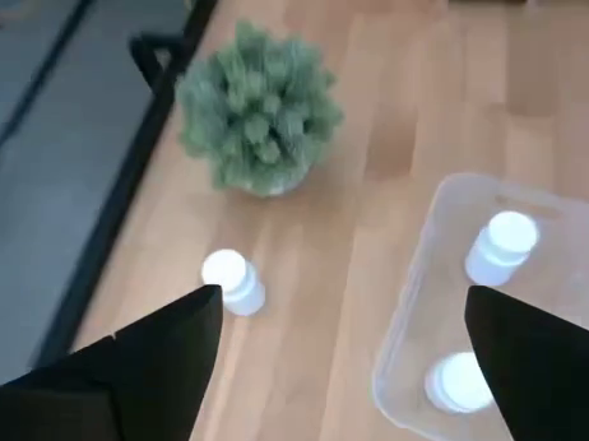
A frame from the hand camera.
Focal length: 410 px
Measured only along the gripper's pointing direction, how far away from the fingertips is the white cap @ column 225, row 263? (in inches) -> Something like 8.0 in.
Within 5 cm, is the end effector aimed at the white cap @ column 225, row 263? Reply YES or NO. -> NO.
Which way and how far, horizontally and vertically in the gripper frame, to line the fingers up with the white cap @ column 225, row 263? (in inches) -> It's 3.1 in left and 3.1 in down.
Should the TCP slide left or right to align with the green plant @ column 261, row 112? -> Left, judging by the image.
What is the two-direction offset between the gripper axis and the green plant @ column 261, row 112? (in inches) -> You'd move 1.9 in left and 1.3 in up.
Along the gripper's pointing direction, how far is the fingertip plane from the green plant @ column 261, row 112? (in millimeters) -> 245 mm forward.
